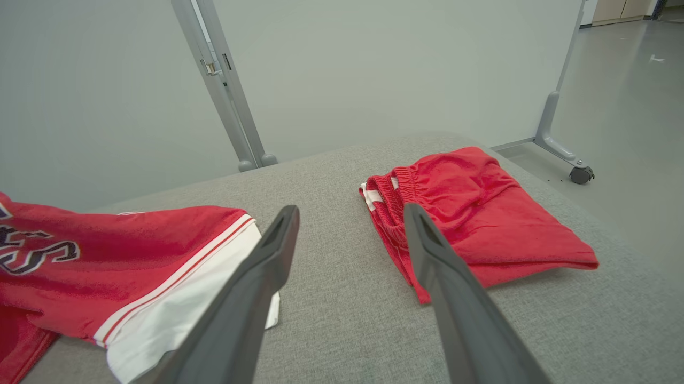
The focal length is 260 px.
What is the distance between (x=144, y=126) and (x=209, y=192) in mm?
393

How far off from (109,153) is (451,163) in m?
0.78

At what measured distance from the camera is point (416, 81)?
2.358ft

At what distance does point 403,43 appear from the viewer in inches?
25.85

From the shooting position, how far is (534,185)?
322 millimetres

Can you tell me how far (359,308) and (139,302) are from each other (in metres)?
0.19

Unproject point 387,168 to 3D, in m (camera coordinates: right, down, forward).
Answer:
(0.066, -0.032, 0.372)

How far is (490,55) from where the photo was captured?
0.72m

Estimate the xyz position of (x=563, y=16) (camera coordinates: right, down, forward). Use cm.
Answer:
(62.5, -49.3, 69.7)

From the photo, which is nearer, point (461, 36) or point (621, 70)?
point (461, 36)

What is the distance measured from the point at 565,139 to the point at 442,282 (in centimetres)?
129.6

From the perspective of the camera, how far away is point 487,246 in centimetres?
20.7

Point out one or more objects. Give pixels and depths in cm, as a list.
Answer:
- white sleeve (177, 303): 20.9 cm
- metal post (220, 93): 62.3 cm

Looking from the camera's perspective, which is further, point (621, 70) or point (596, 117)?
point (621, 70)

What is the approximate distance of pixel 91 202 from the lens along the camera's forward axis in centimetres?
68.5

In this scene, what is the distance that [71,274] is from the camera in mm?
226

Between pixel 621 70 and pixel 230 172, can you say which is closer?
pixel 230 172

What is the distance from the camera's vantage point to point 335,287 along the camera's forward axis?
228mm
